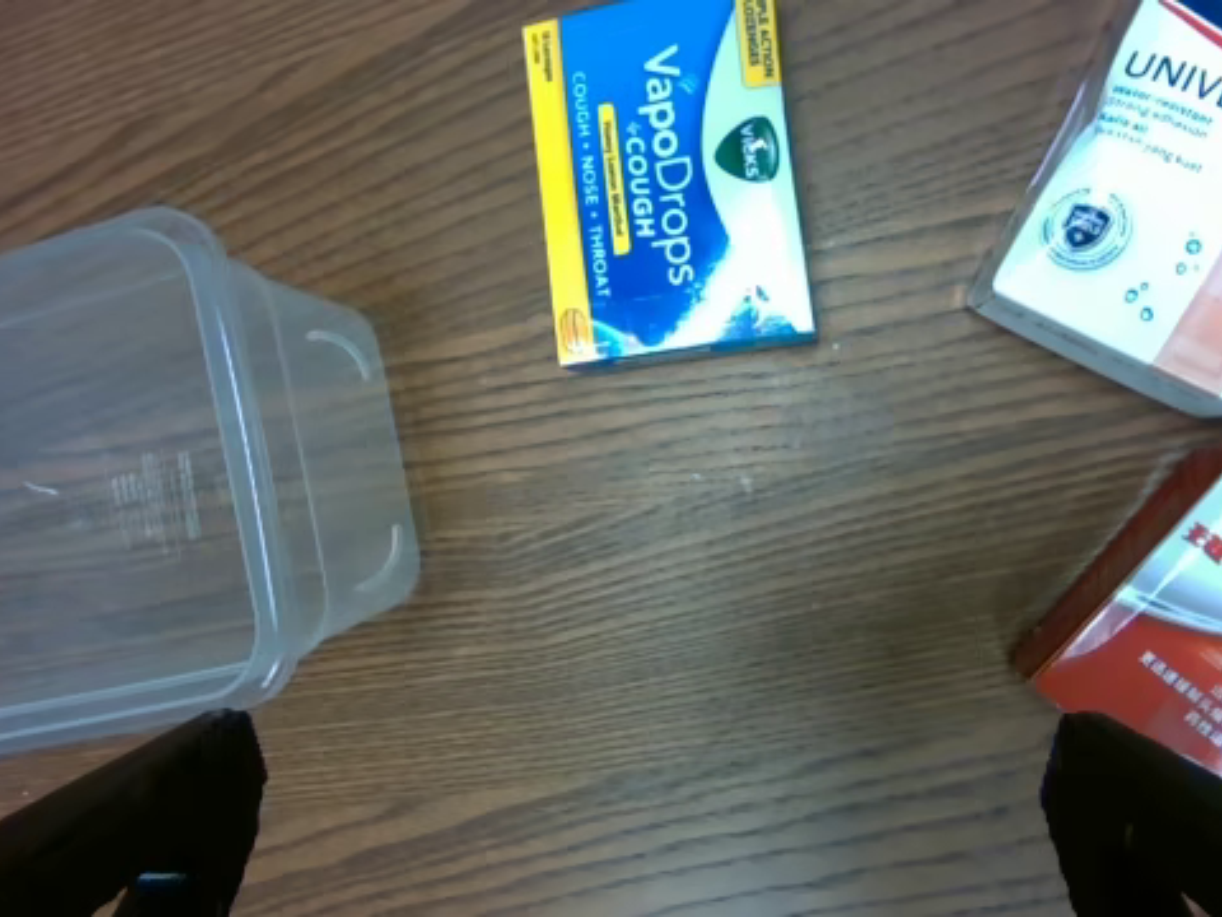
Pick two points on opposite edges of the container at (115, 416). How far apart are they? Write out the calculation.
Actual size ≈ 13.4 cm
Edge pixels: (53, 239), (138, 729)
Apparent size = √((138 - 53)² + (729 - 239)²) = 497 px
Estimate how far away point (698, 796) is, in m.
0.28
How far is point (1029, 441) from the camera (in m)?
0.26
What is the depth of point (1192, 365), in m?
0.22
